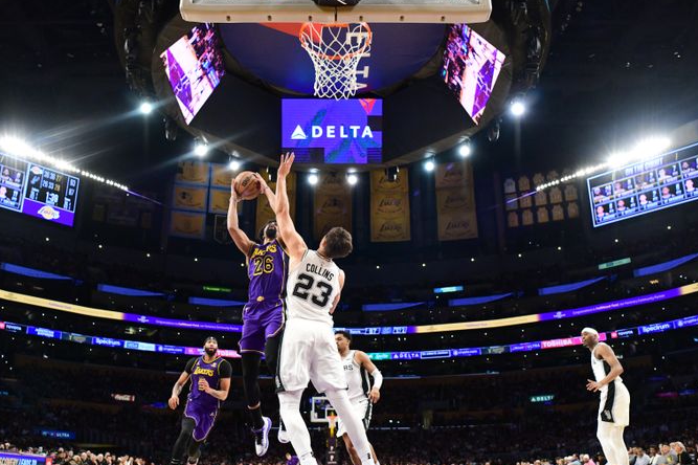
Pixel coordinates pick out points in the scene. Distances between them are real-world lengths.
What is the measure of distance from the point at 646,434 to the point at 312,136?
2284cm

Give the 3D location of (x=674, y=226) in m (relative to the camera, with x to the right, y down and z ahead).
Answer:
(19.00, -0.33, 35.84)

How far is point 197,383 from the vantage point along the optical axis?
885cm

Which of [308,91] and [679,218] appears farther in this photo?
[679,218]

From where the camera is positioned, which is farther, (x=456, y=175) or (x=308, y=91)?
(x=456, y=175)

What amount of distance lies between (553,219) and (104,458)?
92.5 feet

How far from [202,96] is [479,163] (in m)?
23.9

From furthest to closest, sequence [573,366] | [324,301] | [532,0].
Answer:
[573,366] > [532,0] > [324,301]

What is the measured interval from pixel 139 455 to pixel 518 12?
1151 inches

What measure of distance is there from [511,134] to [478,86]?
64.9 ft

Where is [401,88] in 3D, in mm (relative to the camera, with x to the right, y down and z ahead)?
(1831, -5057, 21262)

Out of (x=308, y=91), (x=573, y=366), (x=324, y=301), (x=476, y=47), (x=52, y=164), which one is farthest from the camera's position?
(x=573, y=366)

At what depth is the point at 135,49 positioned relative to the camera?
15.4 m

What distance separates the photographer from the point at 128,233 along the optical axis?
37.5 m

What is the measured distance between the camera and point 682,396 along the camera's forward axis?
31961 millimetres

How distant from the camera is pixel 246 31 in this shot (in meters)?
18.8

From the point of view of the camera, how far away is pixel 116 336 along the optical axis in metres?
36.4

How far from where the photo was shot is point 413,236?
133 feet

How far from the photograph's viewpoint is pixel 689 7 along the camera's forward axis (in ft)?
78.7

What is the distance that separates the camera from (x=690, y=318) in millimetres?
32714

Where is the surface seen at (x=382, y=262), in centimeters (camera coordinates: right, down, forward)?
(236, 212, 4269)

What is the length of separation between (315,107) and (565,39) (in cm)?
1198

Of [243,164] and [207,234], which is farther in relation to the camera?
[207,234]
